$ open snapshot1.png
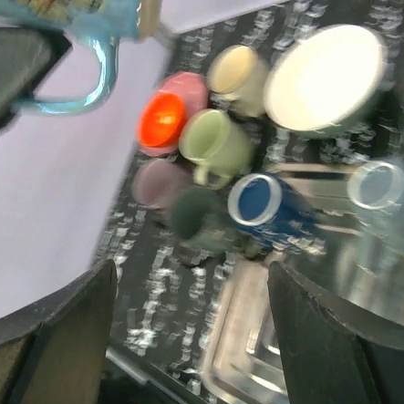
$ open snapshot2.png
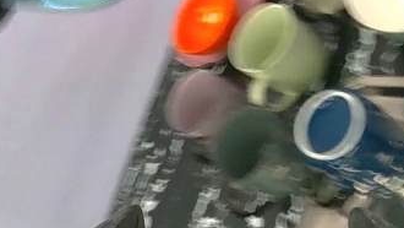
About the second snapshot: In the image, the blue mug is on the right.
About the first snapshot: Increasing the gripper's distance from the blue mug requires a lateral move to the left.
